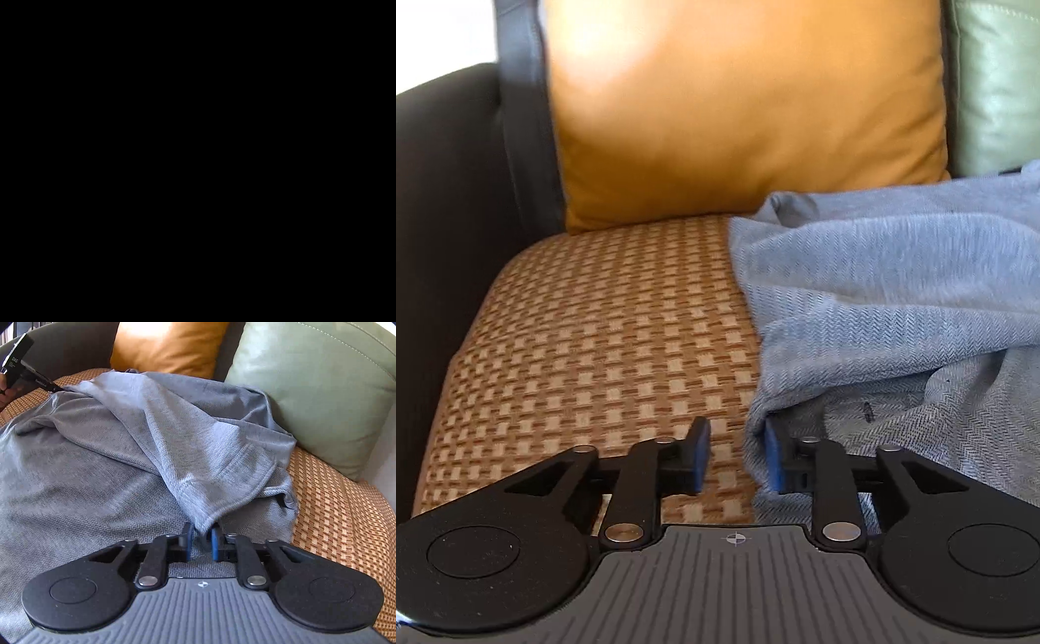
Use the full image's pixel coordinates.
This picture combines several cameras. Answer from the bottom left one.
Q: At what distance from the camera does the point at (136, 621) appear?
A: About 0.039 metres
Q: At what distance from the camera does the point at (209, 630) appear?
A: About 0.038 metres
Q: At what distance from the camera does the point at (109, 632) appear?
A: About 0.034 metres
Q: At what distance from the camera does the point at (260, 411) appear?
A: About 0.343 metres
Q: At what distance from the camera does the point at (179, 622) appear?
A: About 0.041 metres
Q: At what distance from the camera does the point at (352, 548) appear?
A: About 0.190 metres
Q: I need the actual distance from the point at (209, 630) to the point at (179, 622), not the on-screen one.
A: About 0.008 metres
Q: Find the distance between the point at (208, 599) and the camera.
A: About 0.050 metres
